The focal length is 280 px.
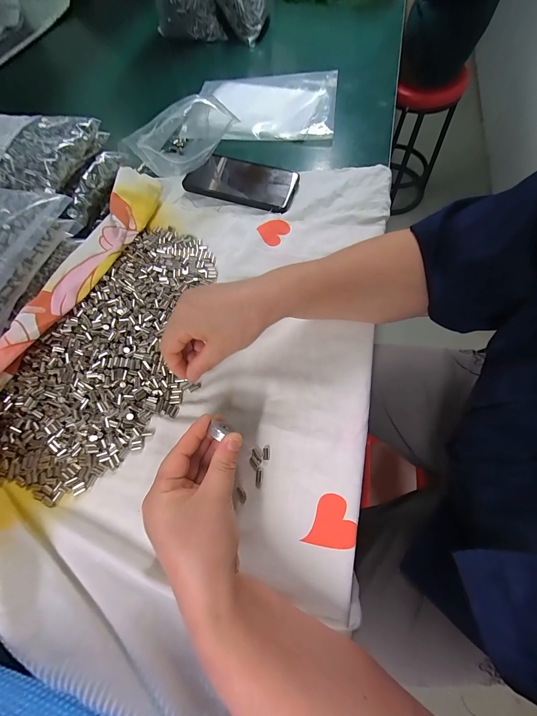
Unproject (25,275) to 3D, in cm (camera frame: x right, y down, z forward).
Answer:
(-26.5, -9.0, 31.1)

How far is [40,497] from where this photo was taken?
26.9 centimetres

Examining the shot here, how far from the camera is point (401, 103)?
1.064m

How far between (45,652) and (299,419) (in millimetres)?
249

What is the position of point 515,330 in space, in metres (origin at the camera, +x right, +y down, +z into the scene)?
(0.195, -0.022, 0.225)

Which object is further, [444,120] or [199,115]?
[444,120]

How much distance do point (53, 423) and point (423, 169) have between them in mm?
1837

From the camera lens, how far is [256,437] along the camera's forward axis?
11.09 inches

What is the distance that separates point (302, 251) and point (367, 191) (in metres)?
0.148

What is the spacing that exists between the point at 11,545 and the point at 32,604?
0.052 metres

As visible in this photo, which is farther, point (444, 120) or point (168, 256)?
point (444, 120)

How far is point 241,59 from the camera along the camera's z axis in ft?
2.062

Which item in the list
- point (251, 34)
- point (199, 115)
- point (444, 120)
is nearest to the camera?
point (199, 115)

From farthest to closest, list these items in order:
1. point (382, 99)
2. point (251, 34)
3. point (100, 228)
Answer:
point (251, 34) → point (382, 99) → point (100, 228)

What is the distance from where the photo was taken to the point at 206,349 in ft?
0.828

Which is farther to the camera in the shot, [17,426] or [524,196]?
[17,426]

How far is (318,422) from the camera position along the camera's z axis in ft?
0.930

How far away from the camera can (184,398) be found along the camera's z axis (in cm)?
30.3

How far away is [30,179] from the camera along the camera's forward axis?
328mm

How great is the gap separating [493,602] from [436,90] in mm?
1434

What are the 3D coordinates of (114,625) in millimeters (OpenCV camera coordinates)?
(-118, 205, 218)

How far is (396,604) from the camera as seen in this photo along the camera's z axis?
1.145 ft

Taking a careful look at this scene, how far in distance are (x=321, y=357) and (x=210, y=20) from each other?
2.648 ft
